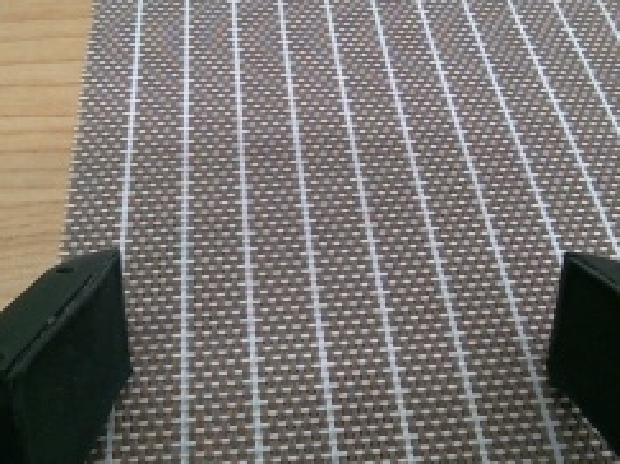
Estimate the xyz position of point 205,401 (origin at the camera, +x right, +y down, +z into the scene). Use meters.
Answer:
(-0.019, 0.030, 0.097)

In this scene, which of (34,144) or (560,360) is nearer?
(560,360)

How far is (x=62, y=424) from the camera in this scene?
6.7 centimetres

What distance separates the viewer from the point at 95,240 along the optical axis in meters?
0.11

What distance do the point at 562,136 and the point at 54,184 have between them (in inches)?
4.59

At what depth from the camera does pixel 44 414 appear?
64 mm

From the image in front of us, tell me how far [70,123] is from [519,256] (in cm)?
10.5

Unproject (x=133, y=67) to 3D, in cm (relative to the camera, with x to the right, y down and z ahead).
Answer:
(-4.4, -4.1, 13.9)

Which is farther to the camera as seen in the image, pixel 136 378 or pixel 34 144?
pixel 34 144

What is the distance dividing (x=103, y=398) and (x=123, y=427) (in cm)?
1.9

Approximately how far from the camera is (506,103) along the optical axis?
137mm

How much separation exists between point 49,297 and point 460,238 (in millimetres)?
80

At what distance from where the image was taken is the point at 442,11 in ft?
0.51

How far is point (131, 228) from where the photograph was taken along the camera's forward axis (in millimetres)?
114

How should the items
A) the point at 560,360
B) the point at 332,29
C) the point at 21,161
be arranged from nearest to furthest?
1. the point at 560,360
2. the point at 21,161
3. the point at 332,29

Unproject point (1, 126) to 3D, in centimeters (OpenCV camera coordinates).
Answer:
(-7.3, -2.5, 12.9)

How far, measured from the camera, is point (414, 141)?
130 mm

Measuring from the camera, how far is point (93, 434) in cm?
7.5

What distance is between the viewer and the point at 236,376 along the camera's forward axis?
0.10m

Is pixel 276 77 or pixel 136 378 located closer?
pixel 136 378

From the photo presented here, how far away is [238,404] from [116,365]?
0.02 metres

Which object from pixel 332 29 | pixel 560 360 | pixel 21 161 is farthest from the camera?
pixel 332 29

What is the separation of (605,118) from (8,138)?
5.57 inches
